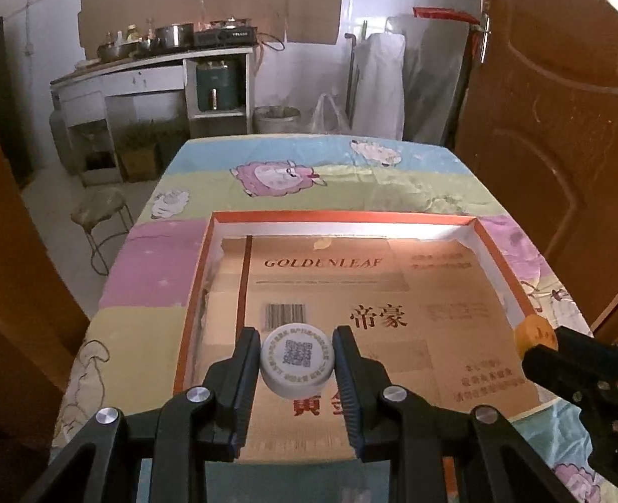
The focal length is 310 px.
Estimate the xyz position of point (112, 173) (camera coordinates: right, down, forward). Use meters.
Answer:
(-1.219, -0.494, 1.588)

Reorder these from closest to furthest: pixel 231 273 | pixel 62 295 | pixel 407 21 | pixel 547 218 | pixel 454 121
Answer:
pixel 62 295
pixel 231 273
pixel 547 218
pixel 454 121
pixel 407 21

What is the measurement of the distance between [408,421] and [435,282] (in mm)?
238

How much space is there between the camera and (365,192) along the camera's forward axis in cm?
40.6

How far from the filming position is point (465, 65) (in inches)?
35.72

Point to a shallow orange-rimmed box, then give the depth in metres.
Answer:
(351,222), 0.318 metres

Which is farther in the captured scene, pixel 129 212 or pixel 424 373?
pixel 129 212

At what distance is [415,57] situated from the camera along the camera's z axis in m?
1.474

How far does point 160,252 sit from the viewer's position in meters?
0.294

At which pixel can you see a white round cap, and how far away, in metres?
[296,360], 0.114 metres

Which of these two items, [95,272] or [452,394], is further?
[95,272]

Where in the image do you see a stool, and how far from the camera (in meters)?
(100, 211), 0.989 meters

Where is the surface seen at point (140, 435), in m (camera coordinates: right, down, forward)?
(-0.044, 0.048, 0.061)

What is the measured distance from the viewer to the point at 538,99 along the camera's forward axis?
55.3 centimetres

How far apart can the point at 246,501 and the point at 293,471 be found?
3.7 centimetres

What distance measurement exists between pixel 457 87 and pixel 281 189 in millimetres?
1029

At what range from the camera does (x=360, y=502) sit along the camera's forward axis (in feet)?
0.469

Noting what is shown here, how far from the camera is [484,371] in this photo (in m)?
0.213

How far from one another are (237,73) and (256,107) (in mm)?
429

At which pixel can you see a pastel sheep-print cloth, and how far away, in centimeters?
[280, 178], 42.3 centimeters

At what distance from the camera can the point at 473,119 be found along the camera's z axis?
895mm
